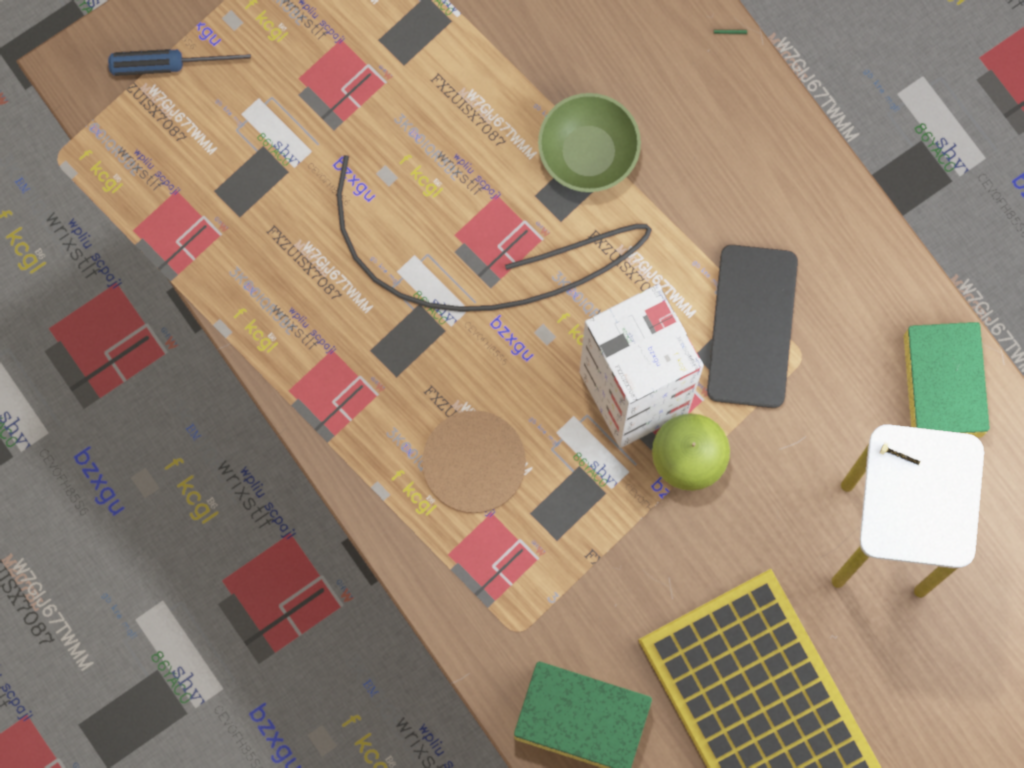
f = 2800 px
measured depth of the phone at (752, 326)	2.46 metres
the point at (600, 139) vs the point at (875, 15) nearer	The point at (600, 139)
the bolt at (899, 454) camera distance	2.20 metres
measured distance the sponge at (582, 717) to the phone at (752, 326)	0.38 metres
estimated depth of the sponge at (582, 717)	2.36 metres
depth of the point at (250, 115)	2.50 metres
